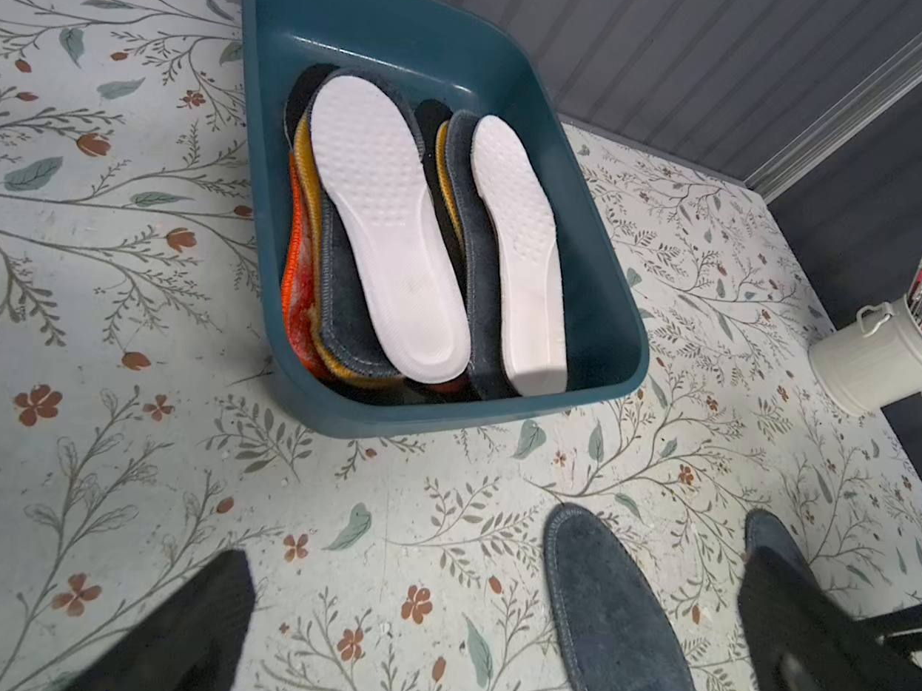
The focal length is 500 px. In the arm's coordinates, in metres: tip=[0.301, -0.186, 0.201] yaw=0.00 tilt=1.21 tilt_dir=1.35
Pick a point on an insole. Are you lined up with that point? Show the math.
Insole: pixel (521, 213)
Going straight down, the gripper lands at: (294, 658)
Gap right in the picture ≈ 0.094 m
Gap up in the picture ≈ 0.260 m
Picture right, in the arm's axes = (cos(yaw), sin(yaw)) = (cos(0.00), sin(0.00)) = (1.000, 0.000)
Picture up, in the arm's axes = (-sin(yaw), cos(yaw)) = (0.000, 1.000)
Move = gap right * picture right + gap up * picture up = 0.094 * (1.000, 0.000) + 0.260 * (0.000, 1.000) = (0.094, 0.260) m
Target = tip + move = (0.301, -0.186) + (0.094, 0.260) = (0.395, 0.074) m
Distance to move = sqrt(0.094^2 + 0.260^2) = 0.276 m
Lined up (within 0.02 m)? 0.276 >= 0.02, so no
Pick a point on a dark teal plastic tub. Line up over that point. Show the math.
Dark teal plastic tub: pixel (319, 9)
Going straight down, the gripper lands at: (294, 658)
Gap right in the picture ≈ -0.087 m (measured in the arm's xy plane; from this camera angle, the point appears right of the landing spot)
Gap up in the picture ≈ 0.403 m
Picture right, in the arm's axes = (cos(yaw), sin(yaw)) = (cos(0.00), sin(0.00)) = (1.000, 0.000)
Picture up, in the arm's axes = (-sin(yaw), cos(yaw)) = (0.000, 1.000)
Move = gap right * picture right + gap up * picture up = -0.087 * (1.000, 0.000) + 0.403 * (0.000, 1.000) = (-0.087, 0.403) m
Target = tip + move = (0.301, -0.186) + (-0.087, 0.403) = (0.214, 0.217) m
Distance to move = sqrt((-0.087)^2 + 0.403^2) = 0.412 m
Already lined up (within 0.02 m)? 0.412 >= 0.02, so no
